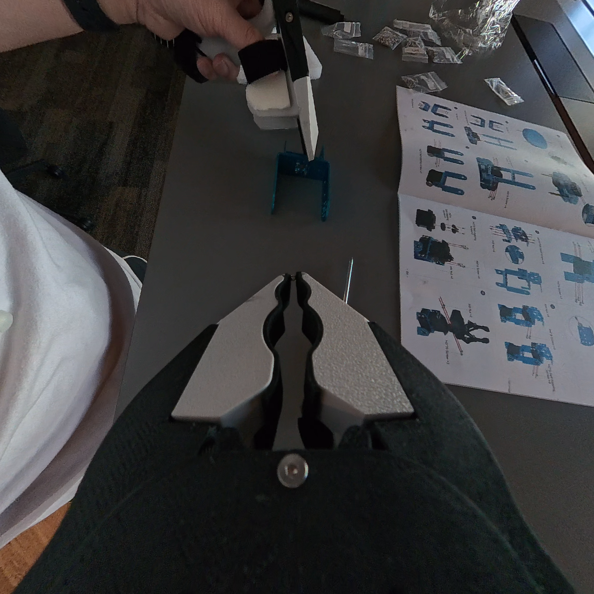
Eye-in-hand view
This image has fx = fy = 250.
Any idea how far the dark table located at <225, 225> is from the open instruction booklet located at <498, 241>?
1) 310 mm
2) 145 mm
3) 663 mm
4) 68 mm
1
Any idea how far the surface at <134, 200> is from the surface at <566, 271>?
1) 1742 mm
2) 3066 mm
1
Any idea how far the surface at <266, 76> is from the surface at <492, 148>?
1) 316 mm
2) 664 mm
1
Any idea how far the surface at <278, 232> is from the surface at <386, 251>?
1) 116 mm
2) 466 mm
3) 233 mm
1
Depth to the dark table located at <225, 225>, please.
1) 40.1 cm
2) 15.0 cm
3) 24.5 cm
3
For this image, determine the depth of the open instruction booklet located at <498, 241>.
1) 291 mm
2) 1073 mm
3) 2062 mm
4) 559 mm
1
